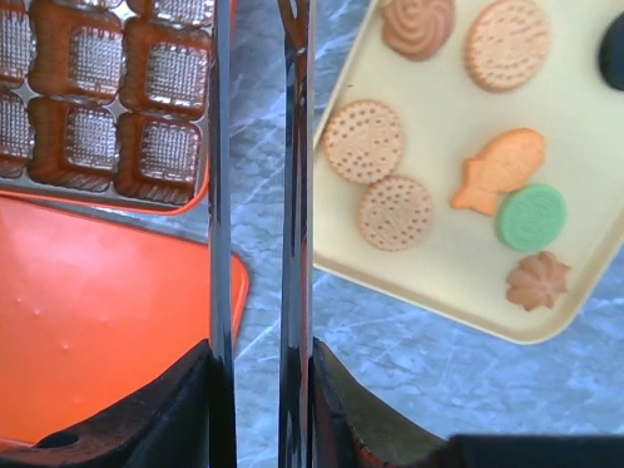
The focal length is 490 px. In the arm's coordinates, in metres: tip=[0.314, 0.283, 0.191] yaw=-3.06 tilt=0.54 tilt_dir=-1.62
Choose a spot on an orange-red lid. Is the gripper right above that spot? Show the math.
Orange-red lid: at (67, 309)
Spot straight below the gripper: (252, 226)
Gap right in the image: about -0.125 m
Gap up in the image: about -0.052 m
Image right, in the arm's axes = (cos(yaw), sin(yaw)) = (cos(-3.06), sin(-3.06)) = (-0.997, -0.082)
Image up, in the arm's axes = (-sin(yaw), cos(yaw)) = (0.082, -0.997)
Move = gap right * image right + gap up * image up = -0.125 * (-0.997, -0.082) + (-0.052) * (0.082, -0.997) = (0.120, 0.062) m
Goal = tip + move = (0.314, 0.283) + (0.120, 0.062) = (0.434, 0.345) m
Length of the move = sqrt(0.120^2 + 0.062^2) = 0.135 m
Lined up (within 0.02 m)? 0.135 >= 0.02, so no
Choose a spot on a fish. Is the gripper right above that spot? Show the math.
Fish: at (508, 162)
Spot straight below the gripper: (252, 226)
Gap right in the image: about 0.155 m
Gap up in the image: about 0.041 m
Image right, in the arm's axes = (cos(yaw), sin(yaw)) = (cos(-3.06), sin(-3.06)) = (-0.997, -0.082)
Image up, in the arm's axes = (-sin(yaw), cos(yaw)) = (0.082, -0.997)
Move = gap right * image right + gap up * image up = 0.155 * (-0.997, -0.082) + 0.041 * (0.082, -0.997) = (-0.151, -0.054) m
Goal = tip + move = (0.314, 0.283) + (-0.151, -0.054) = (0.163, 0.229) m
Length of the move = sqrt((-0.151)^2 + (-0.054)^2) = 0.160 m
Lined up (within 0.02 m)? 0.160 >= 0.02, so no
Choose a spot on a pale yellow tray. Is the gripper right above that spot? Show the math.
Pale yellow tray: at (608, 162)
Spot straight below the gripper: (252, 226)
Gap right in the image: about 0.232 m
Gap up in the image: about 0.038 m
Image right, in the arm's axes = (cos(yaw), sin(yaw)) = (cos(-3.06), sin(-3.06)) = (-0.997, -0.082)
Image up, in the arm's axes = (-sin(yaw), cos(yaw)) = (0.082, -0.997)
Move = gap right * image right + gap up * image up = 0.232 * (-0.997, -0.082) + 0.038 * (0.082, -0.997) = (-0.228, -0.057) m
Goal = tip + move = (0.314, 0.283) + (-0.228, -0.057) = (0.086, 0.226) m
Length of the move = sqrt((-0.228)^2 + (-0.057)^2) = 0.235 m
Lined up (within 0.02 m)? 0.235 >= 0.02, so no
